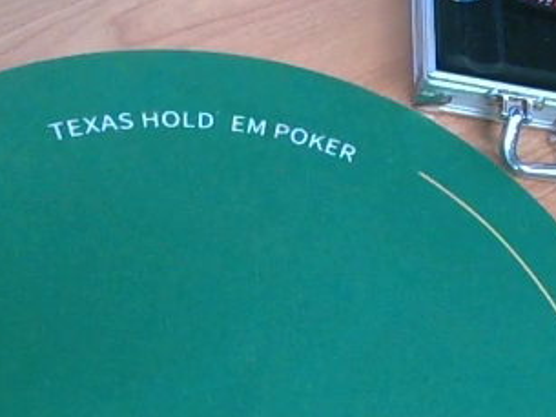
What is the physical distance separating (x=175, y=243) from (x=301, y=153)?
89 millimetres

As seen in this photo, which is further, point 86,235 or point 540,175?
point 540,175

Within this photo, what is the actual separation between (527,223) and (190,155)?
19.3cm

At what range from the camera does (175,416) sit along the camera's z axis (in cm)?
32.2

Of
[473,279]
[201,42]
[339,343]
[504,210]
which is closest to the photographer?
[339,343]

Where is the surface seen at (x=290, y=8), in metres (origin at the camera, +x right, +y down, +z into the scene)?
(0.009, -0.124, 0.457)

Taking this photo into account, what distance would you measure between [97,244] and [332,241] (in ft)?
0.39

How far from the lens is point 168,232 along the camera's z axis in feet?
1.20

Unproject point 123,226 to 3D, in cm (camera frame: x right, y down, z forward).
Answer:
(-7.7, 1.0, 36.5)

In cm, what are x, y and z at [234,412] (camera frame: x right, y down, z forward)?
(-2.0, 9.5, 32.6)

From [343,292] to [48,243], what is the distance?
148mm

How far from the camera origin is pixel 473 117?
434 millimetres

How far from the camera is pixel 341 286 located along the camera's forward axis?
36.5 cm

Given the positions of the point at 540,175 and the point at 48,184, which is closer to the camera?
the point at 48,184

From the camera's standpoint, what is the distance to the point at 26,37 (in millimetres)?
417

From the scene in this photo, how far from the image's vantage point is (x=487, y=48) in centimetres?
44.2

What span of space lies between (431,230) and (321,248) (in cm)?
6.4

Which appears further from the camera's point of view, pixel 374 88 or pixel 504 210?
pixel 374 88

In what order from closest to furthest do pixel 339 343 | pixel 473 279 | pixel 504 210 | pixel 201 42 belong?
pixel 339 343
pixel 473 279
pixel 504 210
pixel 201 42

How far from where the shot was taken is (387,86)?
43.7 centimetres

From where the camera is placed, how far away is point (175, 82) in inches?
16.28

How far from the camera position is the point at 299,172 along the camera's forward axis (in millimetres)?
396

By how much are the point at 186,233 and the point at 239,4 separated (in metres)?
0.16
